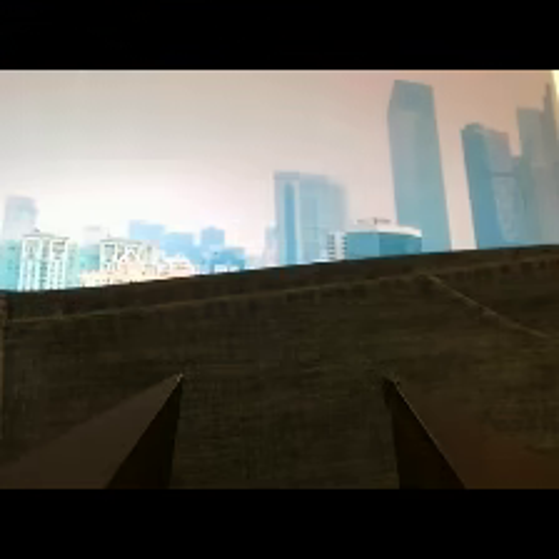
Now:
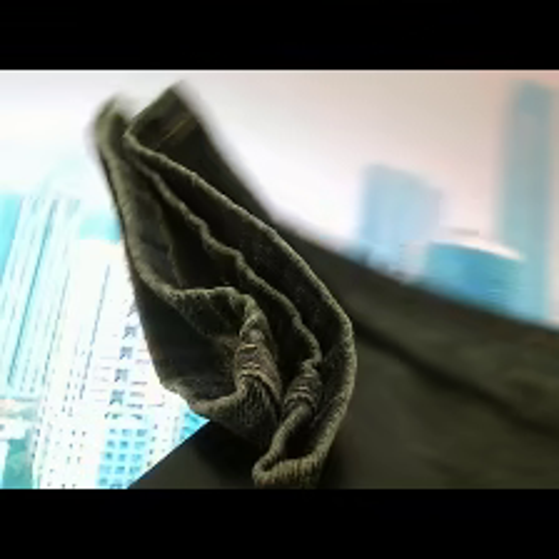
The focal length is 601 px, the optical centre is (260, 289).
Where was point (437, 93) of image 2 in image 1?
[324, 88]
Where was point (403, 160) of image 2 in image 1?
[299, 153]
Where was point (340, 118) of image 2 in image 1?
[238, 123]
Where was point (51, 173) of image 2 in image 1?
out of view
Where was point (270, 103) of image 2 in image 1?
[172, 118]
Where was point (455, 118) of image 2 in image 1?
[342, 109]
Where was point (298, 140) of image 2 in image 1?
[201, 148]
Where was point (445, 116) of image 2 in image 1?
[333, 108]
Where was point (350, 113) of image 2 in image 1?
[246, 117]
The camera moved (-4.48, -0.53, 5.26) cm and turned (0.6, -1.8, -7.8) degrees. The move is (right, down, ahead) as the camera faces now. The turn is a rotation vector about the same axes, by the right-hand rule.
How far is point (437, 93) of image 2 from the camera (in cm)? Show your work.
In image 1: (324, 88)
Lens distortion: small
Corrected for the turn = (324, 88) rotated by (-0.6, 1.8, 7.8) degrees = (369, 106)
Disparity in x = 369 − 437 = -68 px
Pixels from centre = 369 − 260 = 109 px
Depth = (focal length × move right − pixels from centre × move ahead) ÷ disparity = (601 × (-4.48) − 109 × 5.26) ÷ (-68) = (-2692.48 − 573.34) ÷ (-68) = -3265.82 ÷ (-68) = 48.0 cm
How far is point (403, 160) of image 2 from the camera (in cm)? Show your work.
In image 1: (299, 153)
Lens distortion: small
Corrected for the turn = (299, 153) rotated by (-0.6, 1.8, 7.8) degrees = (336, 167)
Disparity in x = 336 − 403 = -67 px
Pixels from centre = 336 − 260 = 76 px
Depth = (focal length × move right − pixels from centre × move ahead) ÷ disparity = (601 × (-4.48) − 76 × 5.26) ÷ (-67) = (-2692.48 − 399.76) ÷ (-67) = -3092.24 ÷ (-67) = 46.2 cm
